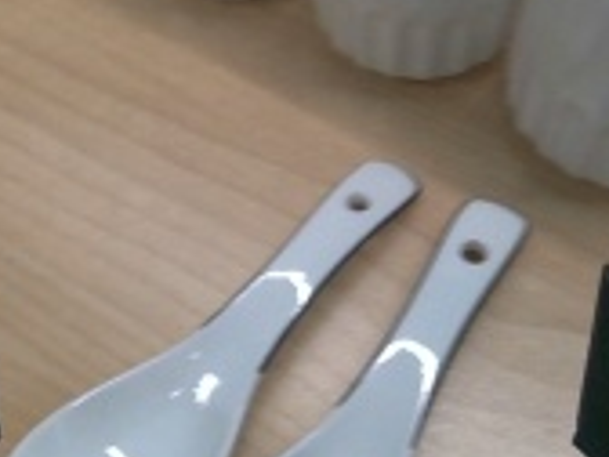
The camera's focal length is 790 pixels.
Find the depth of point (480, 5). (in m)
Point (480, 5) sits about 0.205 m away.
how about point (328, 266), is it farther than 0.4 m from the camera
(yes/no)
no
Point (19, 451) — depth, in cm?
16.7 cm, roughly.
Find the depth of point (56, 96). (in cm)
The depth is 23.9 cm.
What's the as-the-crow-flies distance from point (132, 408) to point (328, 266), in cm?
Around 5.8 cm.
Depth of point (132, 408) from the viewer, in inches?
7.1 in or so.
